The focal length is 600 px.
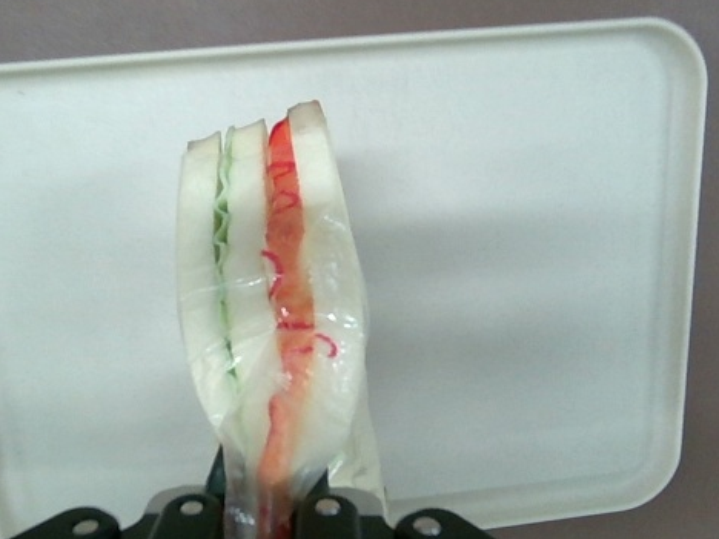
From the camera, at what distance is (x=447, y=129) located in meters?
0.299

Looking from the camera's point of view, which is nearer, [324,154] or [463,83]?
[324,154]

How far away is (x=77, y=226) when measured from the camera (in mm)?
283

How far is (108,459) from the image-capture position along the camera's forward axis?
1.022ft

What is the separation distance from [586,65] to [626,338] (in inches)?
5.85

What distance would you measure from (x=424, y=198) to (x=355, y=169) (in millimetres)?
38

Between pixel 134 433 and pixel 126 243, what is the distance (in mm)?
104

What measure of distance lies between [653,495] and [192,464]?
271 mm

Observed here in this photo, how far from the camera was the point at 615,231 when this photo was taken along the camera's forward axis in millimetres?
323

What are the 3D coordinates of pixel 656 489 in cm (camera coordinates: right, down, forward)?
(17.6, 13.1, 36.4)

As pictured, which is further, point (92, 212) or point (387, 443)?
point (387, 443)

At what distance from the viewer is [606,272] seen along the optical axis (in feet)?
1.076

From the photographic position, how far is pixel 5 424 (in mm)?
299

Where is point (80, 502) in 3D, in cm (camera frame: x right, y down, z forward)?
(-15.3, 12.8, 31.5)

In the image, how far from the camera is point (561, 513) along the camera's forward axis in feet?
1.174

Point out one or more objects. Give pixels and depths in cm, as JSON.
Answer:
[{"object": "sandwich", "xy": [269, 309], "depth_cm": 14.3}]

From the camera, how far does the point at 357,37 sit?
28.3cm

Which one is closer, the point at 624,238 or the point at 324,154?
the point at 324,154
